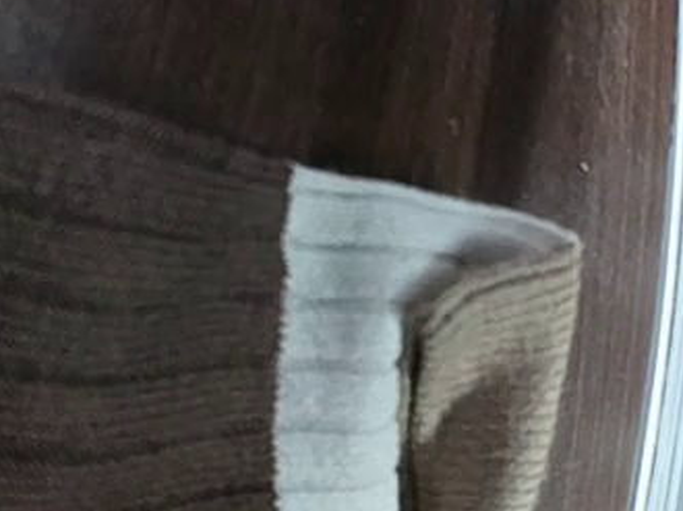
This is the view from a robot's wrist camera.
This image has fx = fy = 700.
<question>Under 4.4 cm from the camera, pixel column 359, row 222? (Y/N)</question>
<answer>N</answer>
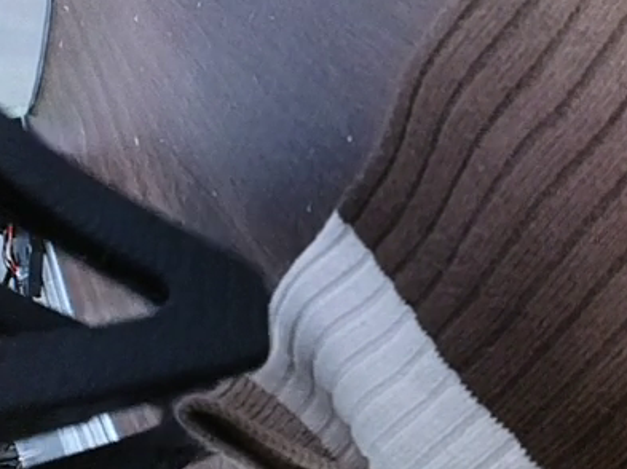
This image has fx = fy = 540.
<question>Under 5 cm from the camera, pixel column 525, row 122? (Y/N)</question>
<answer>N</answer>
